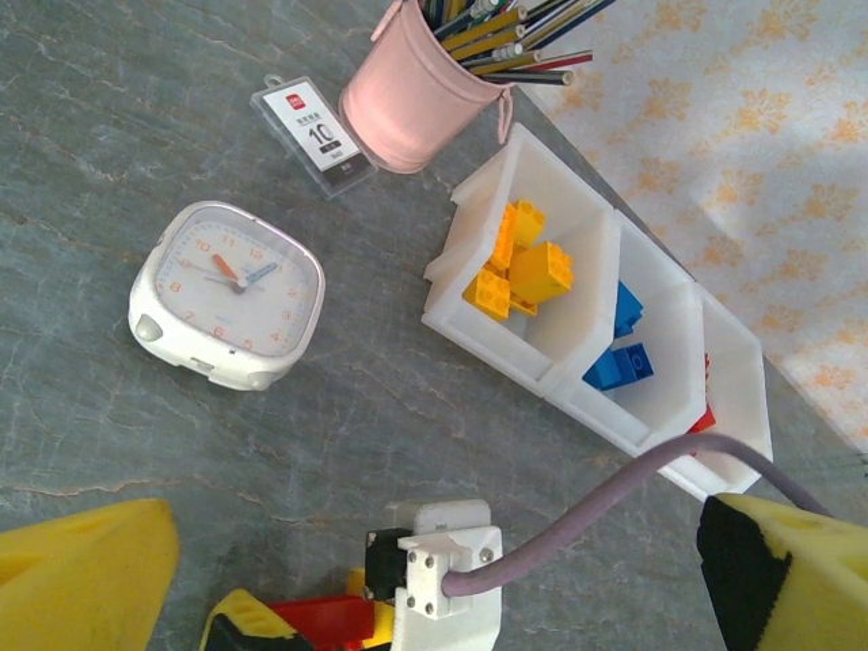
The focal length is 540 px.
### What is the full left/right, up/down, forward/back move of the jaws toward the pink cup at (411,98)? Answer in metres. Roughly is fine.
0.02 to the left, 0.05 up, 0.34 forward

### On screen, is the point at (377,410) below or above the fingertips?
Above

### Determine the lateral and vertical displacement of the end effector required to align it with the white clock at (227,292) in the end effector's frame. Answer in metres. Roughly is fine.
0.11 to the left, 0.04 down

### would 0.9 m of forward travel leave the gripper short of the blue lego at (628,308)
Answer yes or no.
No

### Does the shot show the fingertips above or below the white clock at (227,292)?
Below

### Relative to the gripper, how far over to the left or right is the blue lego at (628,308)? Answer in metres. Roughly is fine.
0.17 to the right

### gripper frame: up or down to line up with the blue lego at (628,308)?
down

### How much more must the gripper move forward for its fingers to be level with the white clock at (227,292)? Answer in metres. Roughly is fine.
0.19

